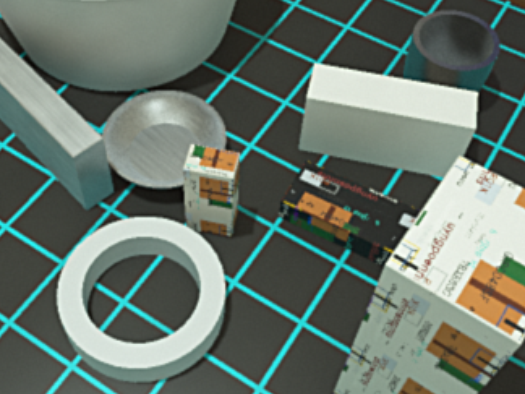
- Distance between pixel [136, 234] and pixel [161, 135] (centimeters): 10.2
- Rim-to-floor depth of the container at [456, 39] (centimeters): 5.6
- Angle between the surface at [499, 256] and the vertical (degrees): 90
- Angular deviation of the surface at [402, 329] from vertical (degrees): 0
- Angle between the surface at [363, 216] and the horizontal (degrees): 0
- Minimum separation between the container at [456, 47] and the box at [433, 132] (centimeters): 2.1
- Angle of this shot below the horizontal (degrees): 56
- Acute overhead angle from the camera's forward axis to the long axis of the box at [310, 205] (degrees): 67
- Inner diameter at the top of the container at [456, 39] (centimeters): 5.5
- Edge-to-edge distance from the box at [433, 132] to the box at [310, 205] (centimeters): 2.5
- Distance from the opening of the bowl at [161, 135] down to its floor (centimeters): 1.8
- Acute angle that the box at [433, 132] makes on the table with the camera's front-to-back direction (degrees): 83
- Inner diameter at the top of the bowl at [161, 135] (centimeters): 8.7
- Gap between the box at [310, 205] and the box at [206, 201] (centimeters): 3.0
